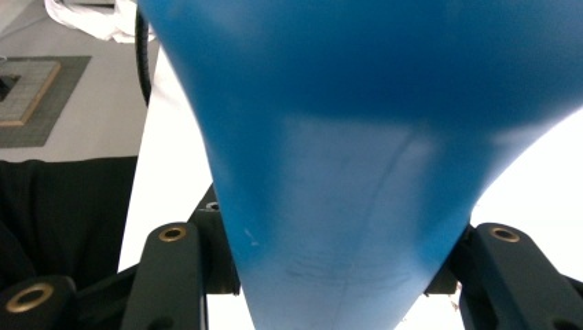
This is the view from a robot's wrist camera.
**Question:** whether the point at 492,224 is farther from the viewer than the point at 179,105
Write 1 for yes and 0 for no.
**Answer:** 0

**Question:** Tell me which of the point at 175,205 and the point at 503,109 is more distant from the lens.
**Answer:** point at 175,205

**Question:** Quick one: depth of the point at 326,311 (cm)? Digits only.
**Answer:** 7.9

